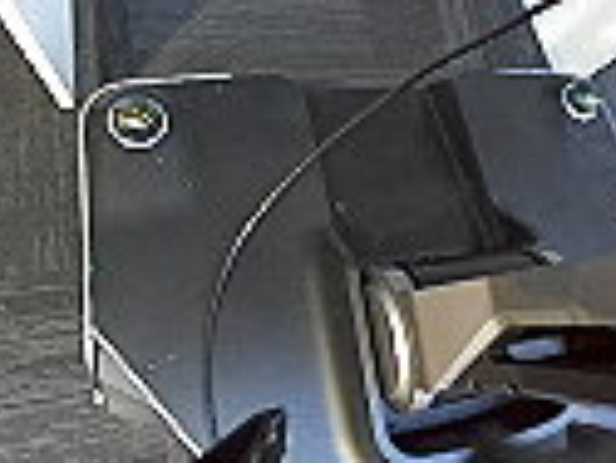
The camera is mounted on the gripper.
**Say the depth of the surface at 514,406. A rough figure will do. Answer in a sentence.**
In this image, the depth of the surface at 514,406 is roughly 0.45 m.

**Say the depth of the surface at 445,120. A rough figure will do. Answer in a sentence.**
In this image, the depth of the surface at 445,120 is roughly 0.56 m.

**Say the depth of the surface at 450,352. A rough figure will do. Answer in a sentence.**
In this image, the depth of the surface at 450,352 is roughly 0.29 m.

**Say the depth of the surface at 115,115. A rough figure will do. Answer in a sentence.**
In this image, the depth of the surface at 115,115 is roughly 0.43 m.

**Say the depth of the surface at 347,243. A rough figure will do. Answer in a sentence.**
In this image, the depth of the surface at 347,243 is roughly 0.47 m.

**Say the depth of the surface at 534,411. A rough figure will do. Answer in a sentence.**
In this image, the depth of the surface at 534,411 is roughly 0.42 m.

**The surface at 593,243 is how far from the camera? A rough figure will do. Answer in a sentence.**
The surface at 593,243 lies at roughly 0.50 m from the camera.

